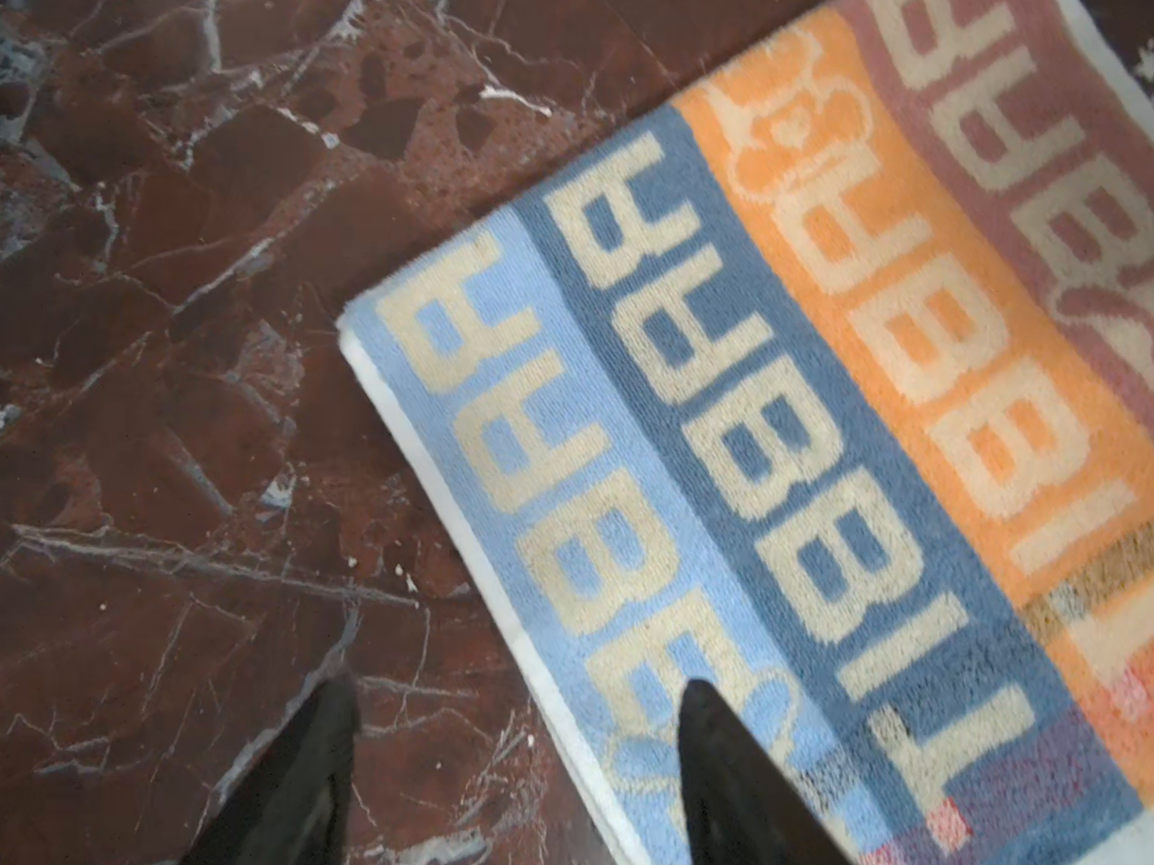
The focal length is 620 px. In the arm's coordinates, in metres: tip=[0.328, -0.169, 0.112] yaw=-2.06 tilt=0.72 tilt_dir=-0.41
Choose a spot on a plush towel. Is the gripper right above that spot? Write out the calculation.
Plush towel: at (852, 405)
Spot straight below the gripper: (530, 630)
Gap right in the image ≈ 0.102 m
Gap up in the image ≈ 0.062 m
Image right, in the arm's axes = (cos(yaw), sin(yaw)) = (cos(-2.06), sin(-2.06)) = (-0.470, -0.883)
Image up, in the arm's axes = (-sin(yaw), cos(yaw)) = (0.883, -0.470)
Move = gap right * image right + gap up * image up = 0.102 * (-0.470, -0.883) + 0.062 * (0.883, -0.470) = (0.007, -0.119) m
New position = tip + move = (0.328, -0.169) + (0.007, -0.119) = (0.335, -0.288) m
Distance to move = sqrt(0.007^2 + (-0.119)^2) = 0.119 m
Lined up (within 0.02 m)? 0.119 >= 0.02, so no
